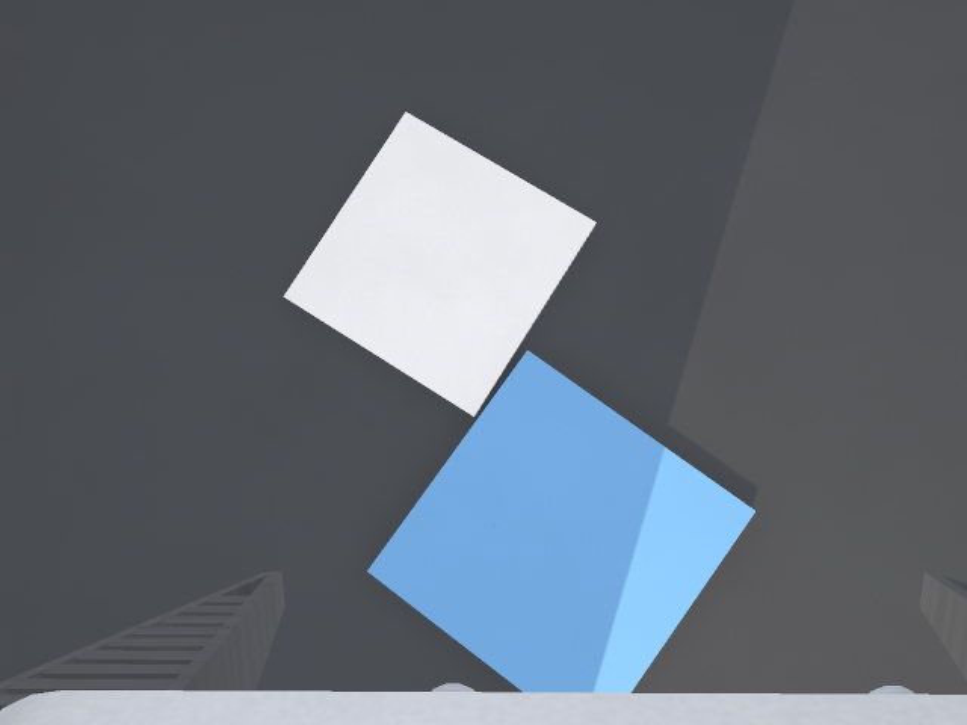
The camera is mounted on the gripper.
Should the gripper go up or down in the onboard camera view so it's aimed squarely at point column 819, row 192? Up
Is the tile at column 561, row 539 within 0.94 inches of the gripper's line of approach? No
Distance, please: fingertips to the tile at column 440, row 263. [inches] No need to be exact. 5 inches
